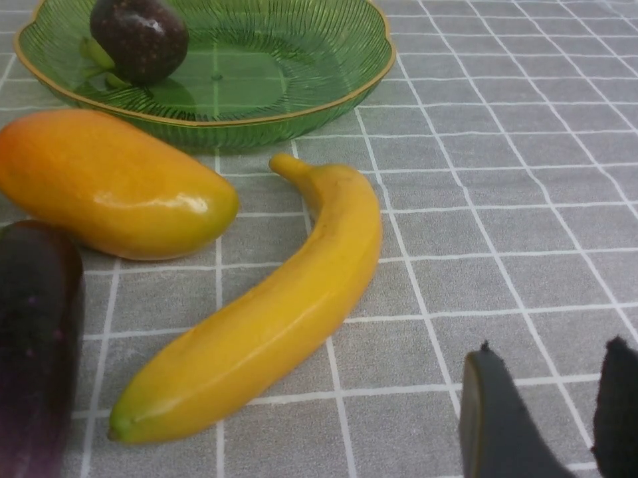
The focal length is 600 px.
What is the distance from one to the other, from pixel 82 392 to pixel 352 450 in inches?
4.35

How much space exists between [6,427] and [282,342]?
94mm

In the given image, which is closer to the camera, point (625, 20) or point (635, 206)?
point (635, 206)

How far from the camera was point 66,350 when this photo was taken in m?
0.21

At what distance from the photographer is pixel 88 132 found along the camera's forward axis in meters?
0.28

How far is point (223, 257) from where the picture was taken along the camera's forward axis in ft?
1.00

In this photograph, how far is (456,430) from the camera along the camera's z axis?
0.24m

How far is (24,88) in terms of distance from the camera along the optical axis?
421 mm

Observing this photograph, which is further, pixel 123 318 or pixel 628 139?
pixel 628 139

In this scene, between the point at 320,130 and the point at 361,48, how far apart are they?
8.2 centimetres

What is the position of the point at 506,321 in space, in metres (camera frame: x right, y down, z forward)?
(0.088, 0.039, 0.282)

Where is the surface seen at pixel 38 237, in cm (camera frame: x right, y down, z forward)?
(-11.6, -0.1, 25.1)

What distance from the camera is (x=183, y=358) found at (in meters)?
0.21

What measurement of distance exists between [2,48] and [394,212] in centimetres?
33.4

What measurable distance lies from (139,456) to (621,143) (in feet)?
1.16

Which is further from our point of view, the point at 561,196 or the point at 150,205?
the point at 561,196

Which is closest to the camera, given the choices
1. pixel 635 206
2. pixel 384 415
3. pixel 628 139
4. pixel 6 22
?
pixel 384 415

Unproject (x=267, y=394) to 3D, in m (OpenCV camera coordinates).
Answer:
(-0.021, 0.064, 0.246)

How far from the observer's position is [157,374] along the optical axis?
0.21m

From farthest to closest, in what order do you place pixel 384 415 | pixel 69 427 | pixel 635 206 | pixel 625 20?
pixel 625 20, pixel 635 206, pixel 384 415, pixel 69 427

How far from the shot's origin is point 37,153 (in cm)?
27.3

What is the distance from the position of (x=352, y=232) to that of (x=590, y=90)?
29.8 centimetres

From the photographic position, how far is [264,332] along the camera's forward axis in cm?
22.1
